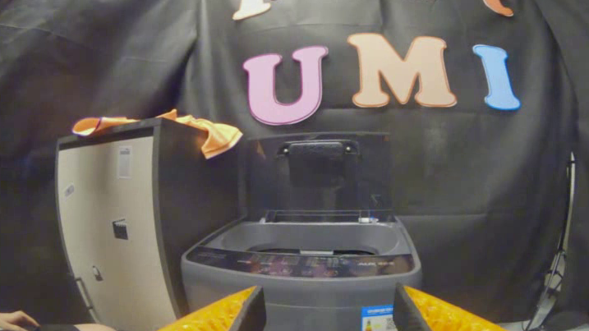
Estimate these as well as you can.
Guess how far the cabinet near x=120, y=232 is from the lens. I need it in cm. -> 36.7
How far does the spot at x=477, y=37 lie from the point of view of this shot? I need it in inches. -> 26.9
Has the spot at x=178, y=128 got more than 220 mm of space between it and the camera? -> yep
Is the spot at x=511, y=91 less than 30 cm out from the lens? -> nope
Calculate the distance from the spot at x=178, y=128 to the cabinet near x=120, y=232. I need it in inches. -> 8.6
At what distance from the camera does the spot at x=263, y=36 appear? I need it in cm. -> 88.3
